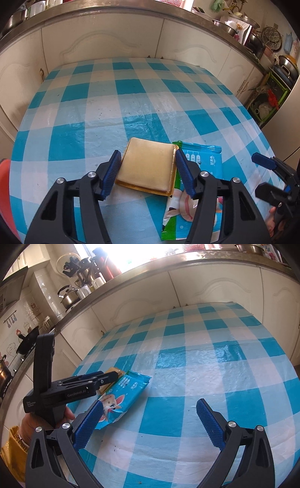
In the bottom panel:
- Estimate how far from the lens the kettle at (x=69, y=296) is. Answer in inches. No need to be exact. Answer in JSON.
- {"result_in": 25}
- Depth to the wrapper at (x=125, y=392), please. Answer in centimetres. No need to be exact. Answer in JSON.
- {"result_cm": 18}
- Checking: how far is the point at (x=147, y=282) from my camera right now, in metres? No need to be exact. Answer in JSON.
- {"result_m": 0.36}
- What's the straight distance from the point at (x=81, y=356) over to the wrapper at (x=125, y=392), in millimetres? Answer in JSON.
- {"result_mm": 829}
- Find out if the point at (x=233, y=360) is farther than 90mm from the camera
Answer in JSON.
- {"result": true}
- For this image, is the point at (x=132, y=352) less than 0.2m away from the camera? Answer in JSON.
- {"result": false}
